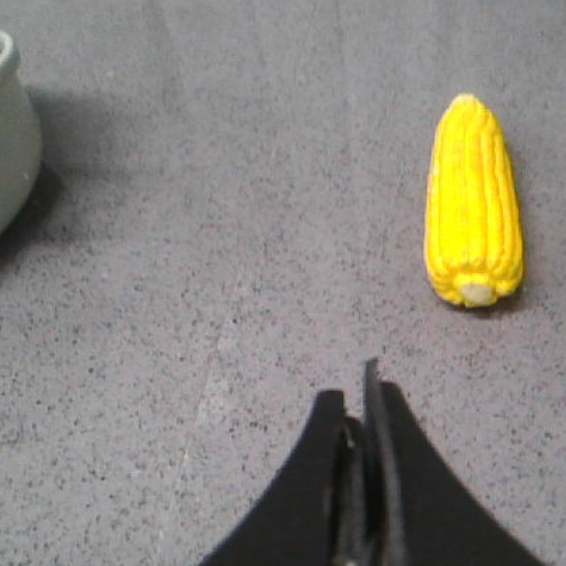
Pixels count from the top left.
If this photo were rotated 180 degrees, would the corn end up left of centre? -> yes
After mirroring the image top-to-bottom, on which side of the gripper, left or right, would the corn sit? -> right
